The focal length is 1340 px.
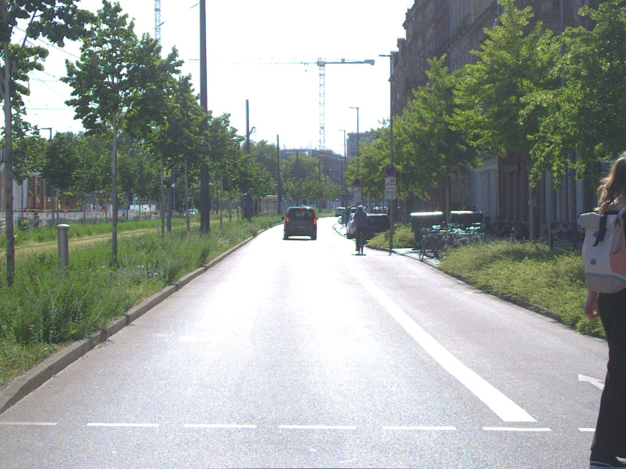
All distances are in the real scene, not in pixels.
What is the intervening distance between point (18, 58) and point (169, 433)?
27.9 ft

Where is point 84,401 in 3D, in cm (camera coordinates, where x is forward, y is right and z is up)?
(1074, -183, -133)

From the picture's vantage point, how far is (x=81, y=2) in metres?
16.7

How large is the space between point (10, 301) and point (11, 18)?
400cm

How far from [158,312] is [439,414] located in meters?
10.4

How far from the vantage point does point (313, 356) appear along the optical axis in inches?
569

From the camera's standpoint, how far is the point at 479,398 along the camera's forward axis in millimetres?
11389

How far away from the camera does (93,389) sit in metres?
11.4

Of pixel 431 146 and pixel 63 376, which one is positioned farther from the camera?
pixel 431 146

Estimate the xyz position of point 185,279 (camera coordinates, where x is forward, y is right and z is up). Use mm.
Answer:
(26241, -2505, -876)

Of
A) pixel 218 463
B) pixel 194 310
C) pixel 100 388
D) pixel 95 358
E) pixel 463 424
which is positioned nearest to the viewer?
pixel 218 463

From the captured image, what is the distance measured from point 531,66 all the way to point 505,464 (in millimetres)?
28758

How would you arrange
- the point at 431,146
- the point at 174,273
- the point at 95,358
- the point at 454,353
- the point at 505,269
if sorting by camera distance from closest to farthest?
the point at 95,358, the point at 454,353, the point at 174,273, the point at 505,269, the point at 431,146

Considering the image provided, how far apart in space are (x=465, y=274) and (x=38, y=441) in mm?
25242

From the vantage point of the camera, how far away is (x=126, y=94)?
2604 cm

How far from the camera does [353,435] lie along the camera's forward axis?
9269 millimetres

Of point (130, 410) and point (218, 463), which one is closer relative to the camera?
point (218, 463)

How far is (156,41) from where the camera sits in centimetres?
2613

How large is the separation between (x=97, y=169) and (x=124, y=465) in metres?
69.9

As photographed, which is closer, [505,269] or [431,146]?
[505,269]

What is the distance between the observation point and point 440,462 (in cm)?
830

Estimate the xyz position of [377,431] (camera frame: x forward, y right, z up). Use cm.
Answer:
(942, 45, -138)

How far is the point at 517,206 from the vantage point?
231ft
